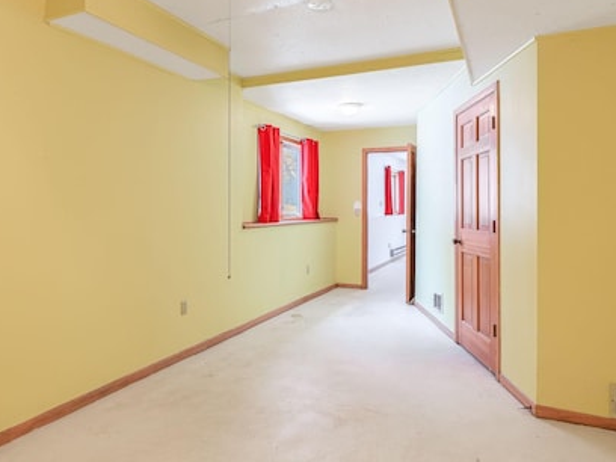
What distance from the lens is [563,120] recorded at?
243cm

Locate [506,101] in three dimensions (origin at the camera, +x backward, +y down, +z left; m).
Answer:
(-2.90, -0.85, -1.30)

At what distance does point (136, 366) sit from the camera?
3.15m

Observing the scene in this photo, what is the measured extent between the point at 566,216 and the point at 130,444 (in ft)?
8.54

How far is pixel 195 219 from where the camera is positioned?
12.1 ft

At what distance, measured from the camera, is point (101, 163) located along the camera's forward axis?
2797 millimetres

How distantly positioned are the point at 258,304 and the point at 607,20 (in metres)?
3.65

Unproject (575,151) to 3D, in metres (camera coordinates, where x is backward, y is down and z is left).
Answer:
(-2.42, -0.44, -1.46)

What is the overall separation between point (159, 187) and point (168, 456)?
1813 millimetres

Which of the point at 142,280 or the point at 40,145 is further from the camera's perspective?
the point at 142,280

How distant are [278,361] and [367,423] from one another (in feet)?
3.75

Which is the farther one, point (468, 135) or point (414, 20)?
point (468, 135)

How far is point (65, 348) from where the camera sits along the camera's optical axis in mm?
2633

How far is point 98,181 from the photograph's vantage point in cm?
278

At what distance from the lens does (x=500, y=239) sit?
305 centimetres

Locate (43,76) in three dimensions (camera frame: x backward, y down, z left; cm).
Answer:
(-240, -86, 147)

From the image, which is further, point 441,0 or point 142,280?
point 142,280

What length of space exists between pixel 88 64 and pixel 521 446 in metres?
3.22

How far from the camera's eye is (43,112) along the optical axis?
7.93ft

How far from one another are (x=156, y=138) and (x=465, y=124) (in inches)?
97.6

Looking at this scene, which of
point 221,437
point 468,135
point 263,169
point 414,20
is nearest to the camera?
point 221,437

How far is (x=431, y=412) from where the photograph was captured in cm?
269

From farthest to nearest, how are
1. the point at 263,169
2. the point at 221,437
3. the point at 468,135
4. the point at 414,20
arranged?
the point at 263,169 → the point at 468,135 → the point at 414,20 → the point at 221,437
